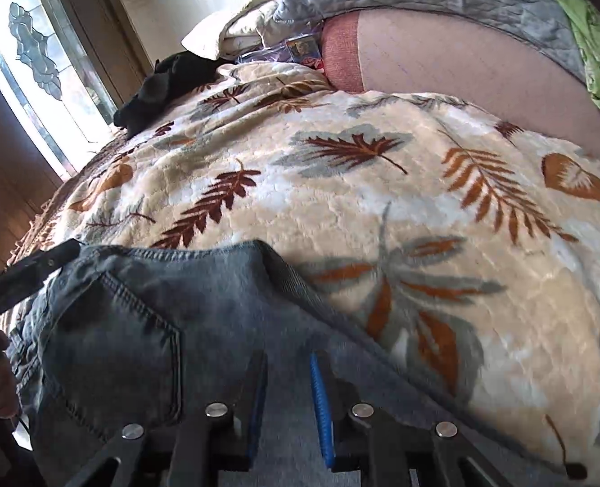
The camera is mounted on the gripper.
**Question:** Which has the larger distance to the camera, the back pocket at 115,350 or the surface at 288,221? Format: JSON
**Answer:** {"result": "surface at 288,221"}

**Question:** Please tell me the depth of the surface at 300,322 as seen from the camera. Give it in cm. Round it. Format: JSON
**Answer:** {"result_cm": 16}

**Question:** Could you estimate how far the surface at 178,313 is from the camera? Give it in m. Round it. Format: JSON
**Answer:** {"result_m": 0.18}

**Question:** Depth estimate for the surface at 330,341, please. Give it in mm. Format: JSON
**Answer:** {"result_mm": 152}

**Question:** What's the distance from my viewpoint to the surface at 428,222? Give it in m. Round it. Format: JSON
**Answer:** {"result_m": 0.22}

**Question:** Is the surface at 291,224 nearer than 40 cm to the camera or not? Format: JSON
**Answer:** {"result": true}

